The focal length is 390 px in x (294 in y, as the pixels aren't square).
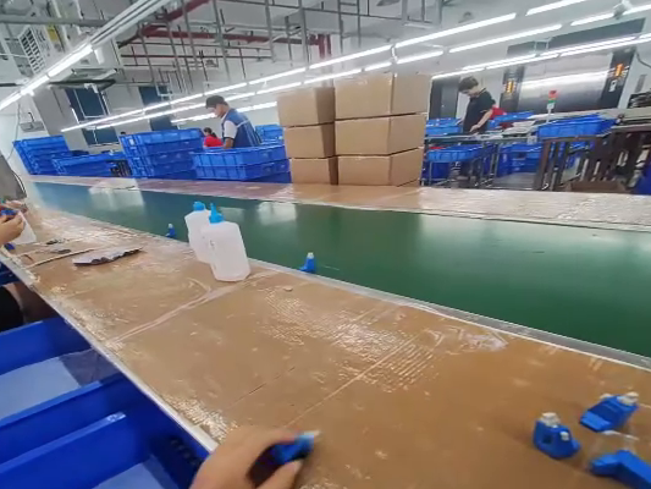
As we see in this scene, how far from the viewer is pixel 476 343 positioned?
1.711ft

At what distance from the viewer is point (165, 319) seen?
24.92 inches

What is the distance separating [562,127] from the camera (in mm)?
3849

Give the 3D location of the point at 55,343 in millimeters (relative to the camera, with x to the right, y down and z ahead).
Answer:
(-718, 342, 914)

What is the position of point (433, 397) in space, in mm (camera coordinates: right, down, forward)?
(118, 221, 420)

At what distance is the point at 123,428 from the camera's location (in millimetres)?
548

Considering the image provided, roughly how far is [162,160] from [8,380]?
293.2cm

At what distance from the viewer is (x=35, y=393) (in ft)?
2.54

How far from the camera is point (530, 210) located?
129.1 centimetres

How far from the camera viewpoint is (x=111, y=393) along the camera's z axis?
62.1 cm

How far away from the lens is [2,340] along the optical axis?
0.85 m

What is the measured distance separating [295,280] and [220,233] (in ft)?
0.63

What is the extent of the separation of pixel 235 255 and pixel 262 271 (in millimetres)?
79

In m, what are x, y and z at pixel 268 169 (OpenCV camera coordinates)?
(-0.388, -0.647, 2.675)

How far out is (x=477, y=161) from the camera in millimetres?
4523
